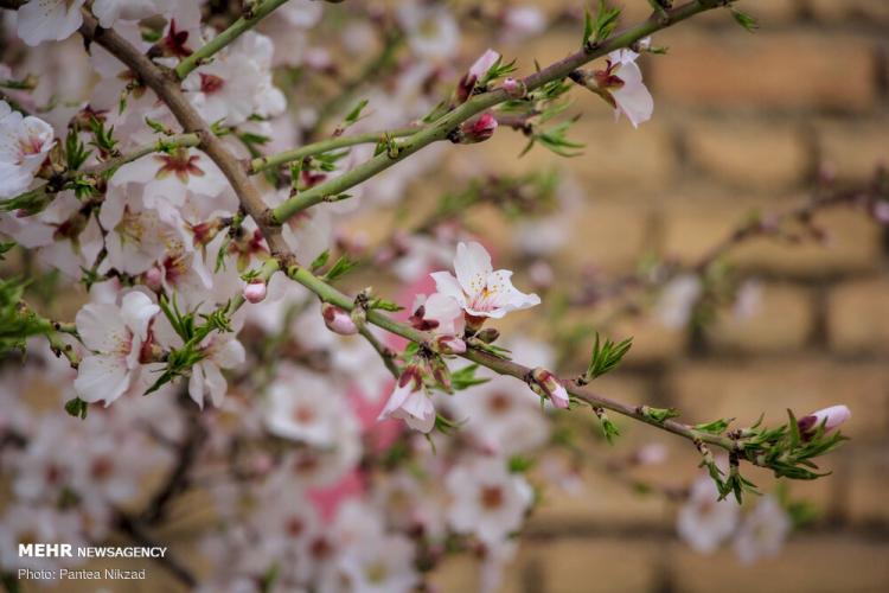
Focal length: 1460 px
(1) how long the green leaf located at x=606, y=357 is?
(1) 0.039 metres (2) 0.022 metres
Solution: 2
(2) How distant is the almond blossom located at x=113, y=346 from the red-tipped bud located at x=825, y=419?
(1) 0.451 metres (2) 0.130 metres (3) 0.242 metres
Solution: 3
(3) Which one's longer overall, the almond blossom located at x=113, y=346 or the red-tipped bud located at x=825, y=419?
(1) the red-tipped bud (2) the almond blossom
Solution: 2
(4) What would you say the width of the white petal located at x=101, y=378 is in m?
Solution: 0.017 metres
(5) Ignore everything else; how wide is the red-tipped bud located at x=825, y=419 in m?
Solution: 0.008 metres
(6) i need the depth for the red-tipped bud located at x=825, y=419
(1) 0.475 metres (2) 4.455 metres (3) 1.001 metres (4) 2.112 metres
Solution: 1
